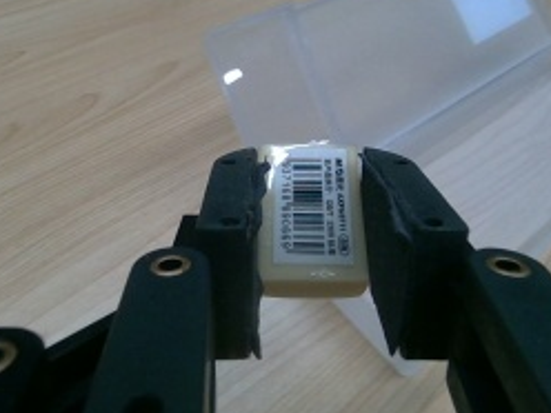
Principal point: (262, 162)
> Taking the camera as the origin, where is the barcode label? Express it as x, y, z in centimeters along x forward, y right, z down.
(9.6, 0.9, 0.3)
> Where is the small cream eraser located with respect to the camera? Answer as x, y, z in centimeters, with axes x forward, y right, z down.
(8.6, 0.9, 1.5)
